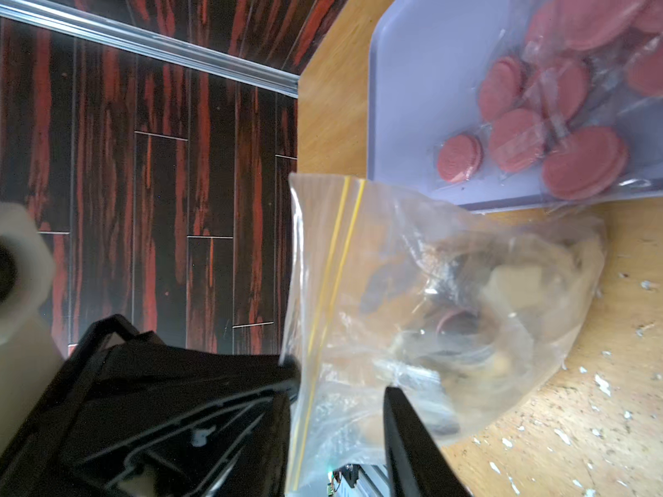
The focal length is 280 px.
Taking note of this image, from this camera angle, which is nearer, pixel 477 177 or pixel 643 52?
pixel 643 52

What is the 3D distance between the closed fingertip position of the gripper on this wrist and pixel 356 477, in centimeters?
46.7

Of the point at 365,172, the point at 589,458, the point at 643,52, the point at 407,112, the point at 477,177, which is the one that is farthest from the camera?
the point at 365,172

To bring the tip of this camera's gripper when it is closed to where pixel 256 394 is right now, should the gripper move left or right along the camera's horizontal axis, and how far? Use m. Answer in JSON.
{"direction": "left", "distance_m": 0.030}

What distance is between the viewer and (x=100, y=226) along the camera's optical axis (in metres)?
0.65

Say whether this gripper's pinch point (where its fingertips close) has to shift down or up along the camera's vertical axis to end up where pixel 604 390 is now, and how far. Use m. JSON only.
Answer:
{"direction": "down", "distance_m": 0.038}

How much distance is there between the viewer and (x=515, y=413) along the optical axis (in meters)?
0.23

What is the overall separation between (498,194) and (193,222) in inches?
27.71

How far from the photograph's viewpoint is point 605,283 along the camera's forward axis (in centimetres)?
18.5

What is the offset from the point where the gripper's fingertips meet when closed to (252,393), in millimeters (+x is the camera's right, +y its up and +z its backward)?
(-32, -4, -16)

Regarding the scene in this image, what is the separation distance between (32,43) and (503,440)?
103.3 cm

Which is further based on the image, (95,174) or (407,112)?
(95,174)

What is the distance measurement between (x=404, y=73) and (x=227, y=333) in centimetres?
71.0

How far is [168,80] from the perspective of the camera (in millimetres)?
703

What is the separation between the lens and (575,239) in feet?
0.59

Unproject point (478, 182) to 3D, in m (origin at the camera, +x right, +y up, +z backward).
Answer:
(0.140, 0.059, -0.265)

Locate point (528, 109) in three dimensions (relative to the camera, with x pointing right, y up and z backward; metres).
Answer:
(0.146, 0.096, -0.206)

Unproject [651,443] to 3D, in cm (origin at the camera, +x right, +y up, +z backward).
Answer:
(18.9, -10.8, -16.5)

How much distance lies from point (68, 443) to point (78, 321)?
0.74 m

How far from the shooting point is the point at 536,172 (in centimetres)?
21.9

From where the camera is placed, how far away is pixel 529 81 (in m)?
0.21

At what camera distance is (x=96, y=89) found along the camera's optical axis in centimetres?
63.8

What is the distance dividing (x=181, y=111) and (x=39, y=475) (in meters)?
0.81

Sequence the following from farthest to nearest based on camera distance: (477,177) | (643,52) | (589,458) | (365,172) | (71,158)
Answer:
(71,158)
(365,172)
(477,177)
(589,458)
(643,52)

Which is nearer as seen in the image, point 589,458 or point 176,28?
point 589,458

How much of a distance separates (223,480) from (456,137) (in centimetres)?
30.2

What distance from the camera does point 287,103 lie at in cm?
83.9
